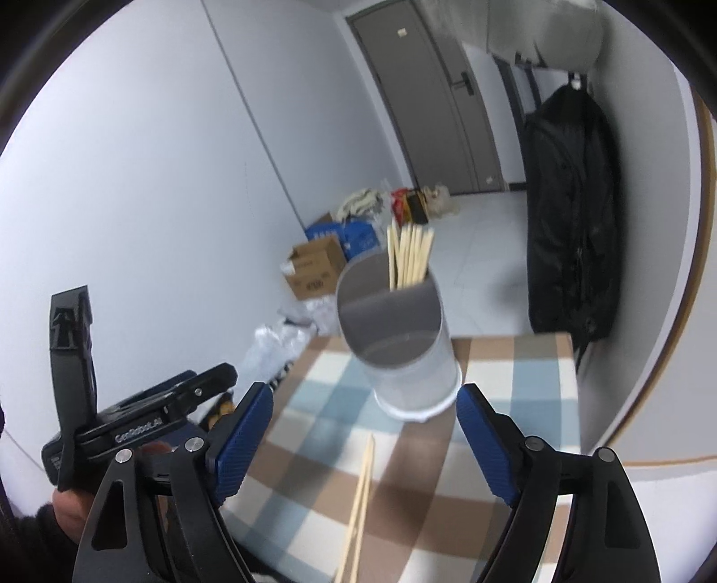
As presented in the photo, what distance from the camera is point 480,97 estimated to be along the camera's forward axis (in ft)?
5.111

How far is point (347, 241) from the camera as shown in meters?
1.355

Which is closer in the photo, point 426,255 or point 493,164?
point 426,255

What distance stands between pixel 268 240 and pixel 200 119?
70.2cm

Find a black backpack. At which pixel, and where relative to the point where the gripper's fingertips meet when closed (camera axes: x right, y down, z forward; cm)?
(574,215), offset (25.9, -15.7, 12.9)

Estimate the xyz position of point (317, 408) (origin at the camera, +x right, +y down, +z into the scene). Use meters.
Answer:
(-0.071, 0.140, 0.382)

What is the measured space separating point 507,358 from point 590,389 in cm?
34.5

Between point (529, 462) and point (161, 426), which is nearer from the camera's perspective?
point (529, 462)

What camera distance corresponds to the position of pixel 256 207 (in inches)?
45.82

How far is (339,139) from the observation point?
1.622 m

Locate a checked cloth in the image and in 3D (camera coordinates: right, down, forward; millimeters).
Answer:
[426,470], at (64, 170, 256)

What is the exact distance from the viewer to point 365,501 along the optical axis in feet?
0.809

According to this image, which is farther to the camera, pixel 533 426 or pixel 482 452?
pixel 533 426

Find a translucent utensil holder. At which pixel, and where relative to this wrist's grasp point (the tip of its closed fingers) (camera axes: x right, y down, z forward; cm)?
(399, 345), offset (3.2, -0.3, 14.4)

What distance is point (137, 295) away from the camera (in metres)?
0.746

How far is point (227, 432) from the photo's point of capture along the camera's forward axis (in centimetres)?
8.1

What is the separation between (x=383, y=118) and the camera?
2.025 metres

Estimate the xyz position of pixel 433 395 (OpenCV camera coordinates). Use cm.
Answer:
(7.4, 9.2, 29.1)

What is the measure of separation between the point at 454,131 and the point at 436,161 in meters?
0.344

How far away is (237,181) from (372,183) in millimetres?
1179
